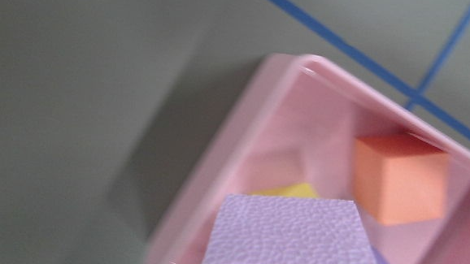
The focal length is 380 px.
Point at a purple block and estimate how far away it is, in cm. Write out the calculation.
Pixel: (263, 233)
Endpoints: (211, 232), (364, 232)
Size in pixels = 364 - 211 = 153 px
Physical size ≈ 4.6 cm
Depth = focal length × physical size / size in pixels = 380 × 4.6 / 153 = 11.4 cm
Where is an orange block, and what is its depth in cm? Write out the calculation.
Pixel: (400, 170)
Endpoints: (354, 179), (447, 179)
Size in pixels = 447 - 354 = 93 px
Physical size ≈ 7.9 cm
Depth = focal length × physical size / size in pixels = 380 × 7.9 / 93 = 32.3 cm
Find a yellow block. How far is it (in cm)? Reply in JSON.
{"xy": [302, 189], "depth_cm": 35.5}
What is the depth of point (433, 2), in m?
0.352
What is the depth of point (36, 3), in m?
0.292
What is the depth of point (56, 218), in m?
0.328
